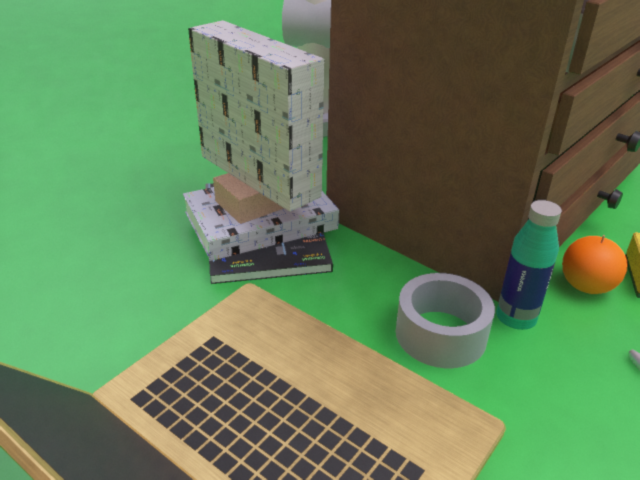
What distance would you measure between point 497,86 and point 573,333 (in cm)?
29.3

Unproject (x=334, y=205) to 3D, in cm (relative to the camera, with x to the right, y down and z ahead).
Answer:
(2.0, -4.7, 82.0)

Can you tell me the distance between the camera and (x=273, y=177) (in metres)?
0.733

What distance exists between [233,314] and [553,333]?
363 millimetres

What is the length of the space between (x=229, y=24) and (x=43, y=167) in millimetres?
431

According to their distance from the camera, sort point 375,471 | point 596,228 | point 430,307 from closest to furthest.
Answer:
point 375,471, point 430,307, point 596,228

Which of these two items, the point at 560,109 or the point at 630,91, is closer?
the point at 560,109

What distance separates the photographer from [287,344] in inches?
25.65

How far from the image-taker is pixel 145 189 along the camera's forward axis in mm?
933

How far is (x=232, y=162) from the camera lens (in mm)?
791

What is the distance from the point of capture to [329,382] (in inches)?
23.99

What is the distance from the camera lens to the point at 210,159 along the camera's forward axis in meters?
0.832

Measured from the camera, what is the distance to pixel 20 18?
166.0 centimetres

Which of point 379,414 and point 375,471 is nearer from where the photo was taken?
point 375,471

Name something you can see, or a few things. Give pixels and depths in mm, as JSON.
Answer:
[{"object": "box", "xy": [260, 111], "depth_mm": 699}, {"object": "laptop", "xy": [247, 409], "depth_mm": 579}]

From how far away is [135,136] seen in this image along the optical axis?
1081 millimetres

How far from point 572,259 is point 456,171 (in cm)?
18.1

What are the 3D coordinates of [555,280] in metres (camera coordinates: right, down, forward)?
(0.297, 0.051, 0.767)
